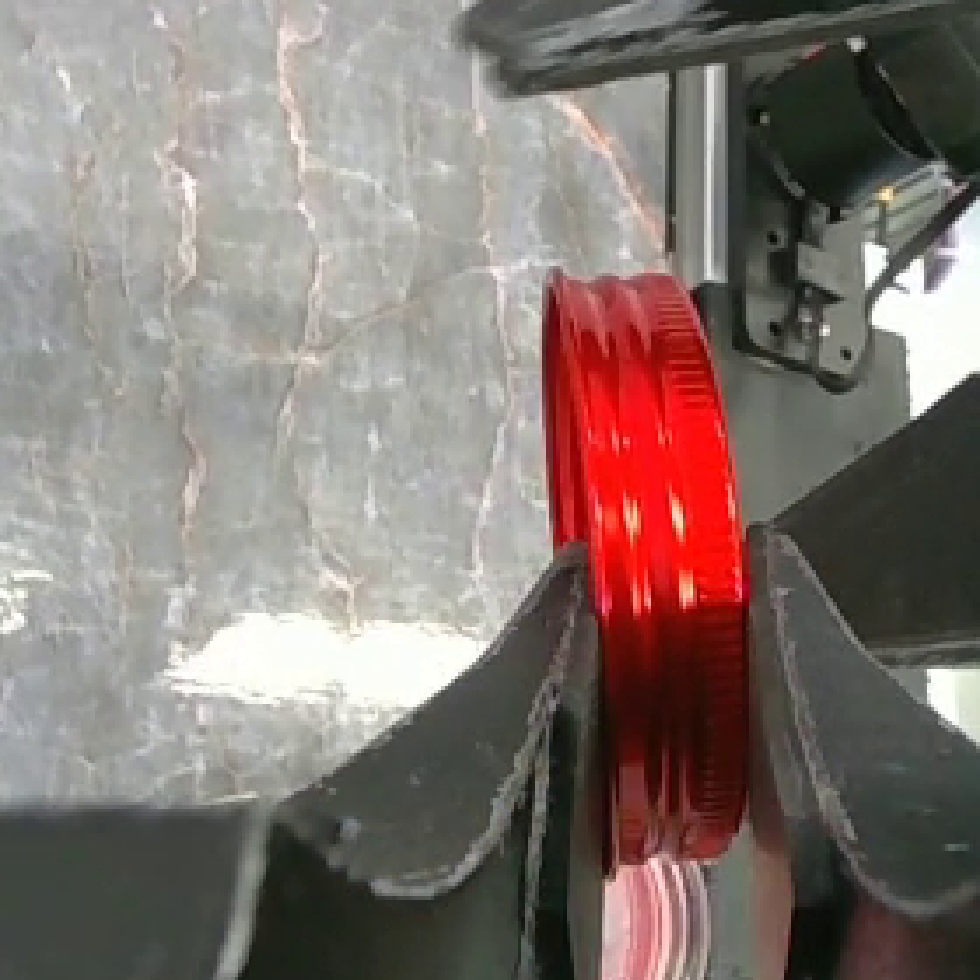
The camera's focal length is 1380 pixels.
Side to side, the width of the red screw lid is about 0.013 m.
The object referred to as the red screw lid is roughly 0.056 m long.
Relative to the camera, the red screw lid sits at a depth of 0.123 m.
